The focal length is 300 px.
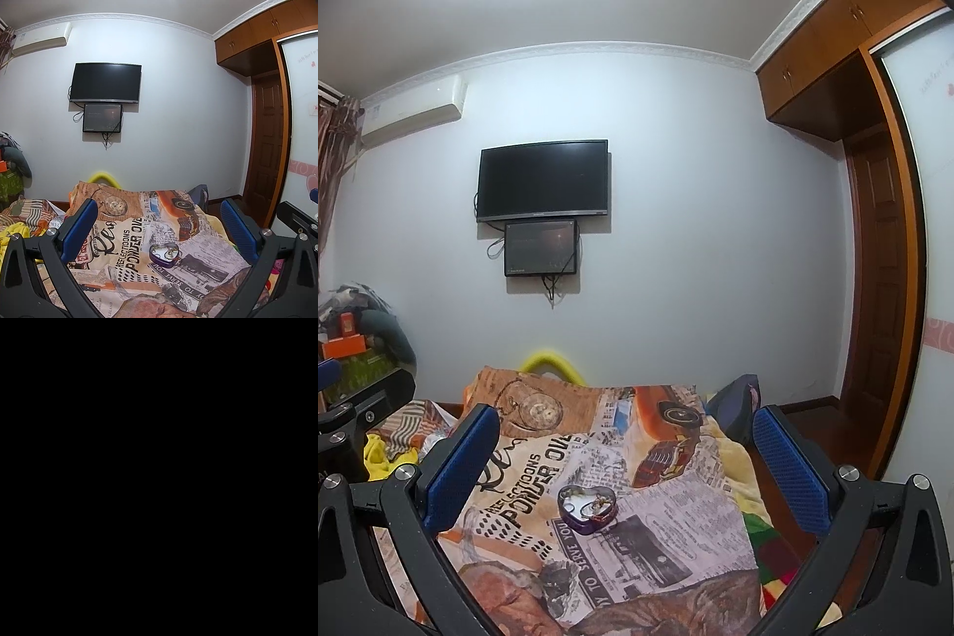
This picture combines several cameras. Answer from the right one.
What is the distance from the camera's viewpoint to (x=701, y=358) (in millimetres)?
1767

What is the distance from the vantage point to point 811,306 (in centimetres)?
182.4

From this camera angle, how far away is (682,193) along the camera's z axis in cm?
161.2

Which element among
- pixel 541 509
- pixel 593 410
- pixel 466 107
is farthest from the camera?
pixel 466 107

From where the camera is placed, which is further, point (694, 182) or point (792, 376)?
point (792, 376)

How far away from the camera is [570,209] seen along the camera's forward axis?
4.885 feet

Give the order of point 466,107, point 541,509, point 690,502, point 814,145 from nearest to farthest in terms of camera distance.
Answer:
point 541,509
point 690,502
point 466,107
point 814,145

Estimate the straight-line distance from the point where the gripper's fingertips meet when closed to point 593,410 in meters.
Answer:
0.871

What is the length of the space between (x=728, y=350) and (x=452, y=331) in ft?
5.491

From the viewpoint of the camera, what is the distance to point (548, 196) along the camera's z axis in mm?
1461

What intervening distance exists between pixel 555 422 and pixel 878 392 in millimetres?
1965

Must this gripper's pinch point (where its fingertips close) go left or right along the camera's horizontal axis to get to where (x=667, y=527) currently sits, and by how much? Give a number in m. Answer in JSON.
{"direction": "right", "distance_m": 0.058}

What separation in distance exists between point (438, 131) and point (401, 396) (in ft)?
6.888

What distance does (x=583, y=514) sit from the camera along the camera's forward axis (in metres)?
0.417

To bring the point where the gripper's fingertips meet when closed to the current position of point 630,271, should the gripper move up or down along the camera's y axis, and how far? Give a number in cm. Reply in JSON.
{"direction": "up", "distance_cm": 29.4}

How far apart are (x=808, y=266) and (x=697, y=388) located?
1.106m

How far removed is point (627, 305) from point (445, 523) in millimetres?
1610

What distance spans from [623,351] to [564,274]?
539mm

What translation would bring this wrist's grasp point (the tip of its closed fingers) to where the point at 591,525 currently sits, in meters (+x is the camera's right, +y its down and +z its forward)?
(-0.063, 0.291, 0.267)

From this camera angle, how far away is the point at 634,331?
1691 millimetres

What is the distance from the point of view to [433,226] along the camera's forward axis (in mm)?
1454

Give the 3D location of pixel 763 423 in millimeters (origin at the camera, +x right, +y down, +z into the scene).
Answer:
(52, 42, 110)

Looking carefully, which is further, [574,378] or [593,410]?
[574,378]

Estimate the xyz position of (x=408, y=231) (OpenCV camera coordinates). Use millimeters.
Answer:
(-1403, -547, 1428)

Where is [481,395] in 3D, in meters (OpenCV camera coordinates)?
(-0.480, 0.239, 0.832)

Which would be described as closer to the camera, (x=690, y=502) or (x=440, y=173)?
(x=690, y=502)

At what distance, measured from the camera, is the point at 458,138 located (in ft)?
4.560
